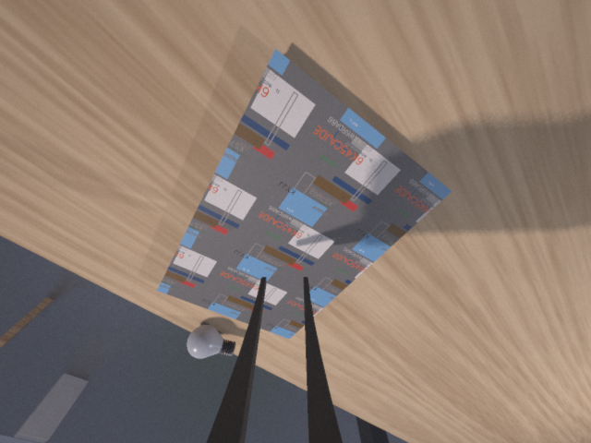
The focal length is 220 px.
The forward offset of the bulb at (209, 342) from the gripper's fingertips along the gripper's axis is 1.5 cm.
The approach-axis offset between the TCP and the book at (296, 205) is 3.0 cm.
Point (416, 175) lies roughly 10.6 cm from the fingertips.
Moving straight along its axis, the tool tip reaches the level of point (298, 217) after 3.0 cm.
The depth of point (5, 229) is 16.9 cm.
